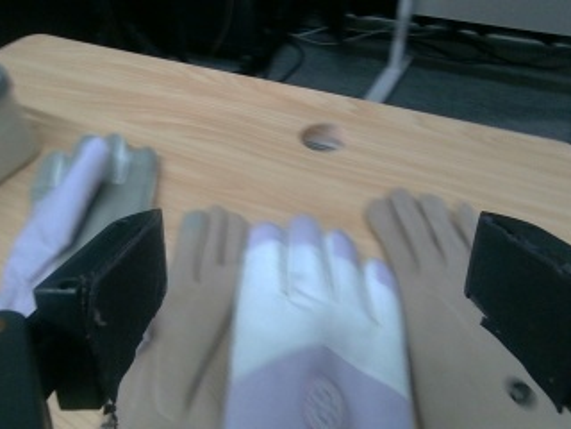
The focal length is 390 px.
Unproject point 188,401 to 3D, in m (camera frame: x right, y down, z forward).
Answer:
(-0.060, 0.116, 0.238)

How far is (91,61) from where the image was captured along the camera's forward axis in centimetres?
55.3

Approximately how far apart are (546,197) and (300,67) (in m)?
1.598

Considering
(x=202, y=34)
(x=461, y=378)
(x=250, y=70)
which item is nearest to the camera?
(x=461, y=378)

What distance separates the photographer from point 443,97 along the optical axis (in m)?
1.583

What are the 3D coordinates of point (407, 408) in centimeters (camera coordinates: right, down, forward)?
(6.7, 10.5, 21.1)

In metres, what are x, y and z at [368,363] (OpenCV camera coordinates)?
(0.048, 0.086, 0.223)

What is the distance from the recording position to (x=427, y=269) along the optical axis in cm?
27.9

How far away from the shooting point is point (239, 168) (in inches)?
15.15

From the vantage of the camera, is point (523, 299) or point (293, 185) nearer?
point (523, 299)

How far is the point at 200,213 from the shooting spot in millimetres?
325

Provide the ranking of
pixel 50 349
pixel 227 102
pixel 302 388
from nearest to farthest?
pixel 50 349 < pixel 302 388 < pixel 227 102

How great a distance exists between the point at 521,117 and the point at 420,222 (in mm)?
1470

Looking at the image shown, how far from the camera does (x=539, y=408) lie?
219mm

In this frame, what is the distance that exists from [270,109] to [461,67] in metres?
1.614

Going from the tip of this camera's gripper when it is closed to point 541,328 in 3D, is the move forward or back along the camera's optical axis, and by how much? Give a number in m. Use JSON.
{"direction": "back", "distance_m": 0.038}

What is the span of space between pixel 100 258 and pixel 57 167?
36.4cm

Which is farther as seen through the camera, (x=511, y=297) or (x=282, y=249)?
(x=282, y=249)

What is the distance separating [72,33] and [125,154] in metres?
1.229

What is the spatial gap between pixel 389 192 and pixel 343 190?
1.64 inches

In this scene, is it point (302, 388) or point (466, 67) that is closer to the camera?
point (302, 388)

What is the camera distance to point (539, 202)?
34.3 centimetres

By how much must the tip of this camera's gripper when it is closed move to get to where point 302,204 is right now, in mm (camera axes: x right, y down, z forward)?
(9, -17, 236)

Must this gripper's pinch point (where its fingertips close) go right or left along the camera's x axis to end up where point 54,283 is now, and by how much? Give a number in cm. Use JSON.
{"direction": "left", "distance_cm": 4.4}

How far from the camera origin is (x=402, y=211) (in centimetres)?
31.8

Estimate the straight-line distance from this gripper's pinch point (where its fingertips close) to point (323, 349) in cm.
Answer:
12.4

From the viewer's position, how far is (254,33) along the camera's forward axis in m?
1.576
